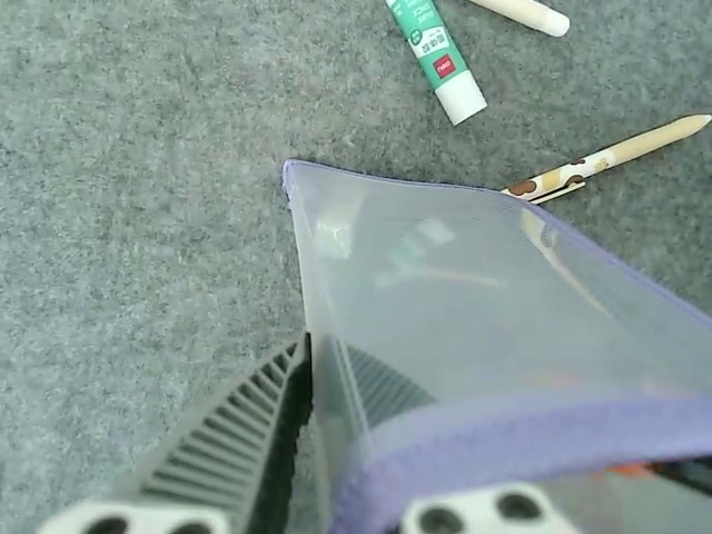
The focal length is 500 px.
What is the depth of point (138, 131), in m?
0.245
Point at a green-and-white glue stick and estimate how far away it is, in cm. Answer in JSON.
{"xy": [458, 94], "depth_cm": 25.3}
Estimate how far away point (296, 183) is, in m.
0.250
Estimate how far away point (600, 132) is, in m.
0.281
